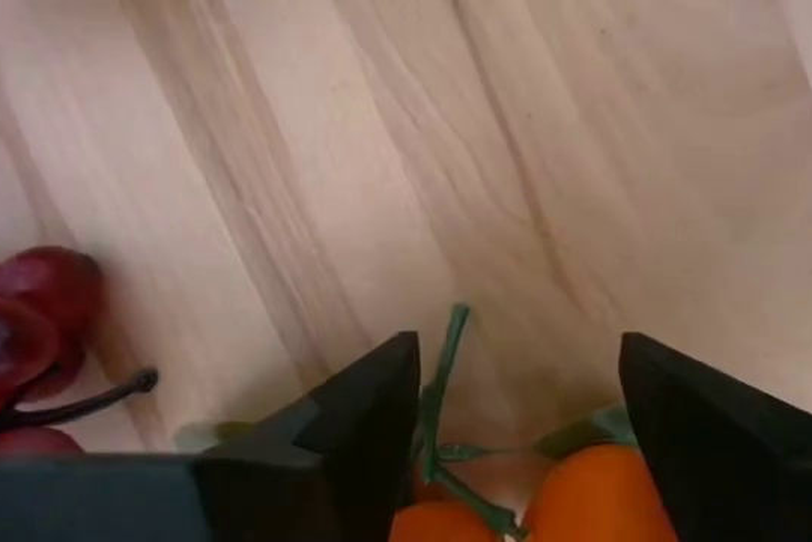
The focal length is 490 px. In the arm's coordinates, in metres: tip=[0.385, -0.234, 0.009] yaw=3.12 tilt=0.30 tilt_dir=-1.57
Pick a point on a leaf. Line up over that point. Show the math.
Leaf: pixel (602, 428)
Where the gripper would land: (516, 351)
Offset right in the picture: about 0.021 m
Offset up in the picture: about -0.019 m
Picture right, in the arm's axes = (cos(yaw), sin(yaw)) = (cos(3.12), sin(3.12)) = (-1.000, 0.022)
Picture up, in the arm's axes = (-sin(yaw), cos(yaw)) = (-0.022, -1.000)
Move = offset right * picture right + offset up * picture up = 0.021 * (-1.000, 0.022) + (-0.019) * (-0.022, -1.000) = (-0.021, 0.019) m
New position = tip + move = (0.385, -0.234) + (-0.021, 0.019) = (0.364, -0.215) m
Distance to move = sqrt((-0.021)^2 + 0.019^2) = 0.028 m
Lined up before moving (within 0.02 m)? 0.028 >= 0.02, so no
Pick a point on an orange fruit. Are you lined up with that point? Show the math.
Orange fruit: pixel (596, 503)
Where the gripper would land: (516, 351)
Offset right in the picture: about 0.014 m
Offset up in the picture: about -0.024 m
Picture right, in the arm's axes = (cos(yaw), sin(yaw)) = (cos(3.12), sin(3.12)) = (-1.000, 0.022)
Picture up, in the arm's axes = (-sin(yaw), cos(yaw)) = (-0.022, -1.000)
Move = offset right * picture right + offset up * picture up = 0.014 * (-1.000, 0.022) + (-0.024) * (-0.022, -1.000) = (-0.013, 0.024) m
New position = tip + move = (0.385, -0.234) + (-0.013, 0.024) = (0.372, -0.210) m
Distance to move = sqrt((-0.013)^2 + 0.024^2) = 0.027 m
Lined up (within 0.02 m)? 0.027 >= 0.02, so no
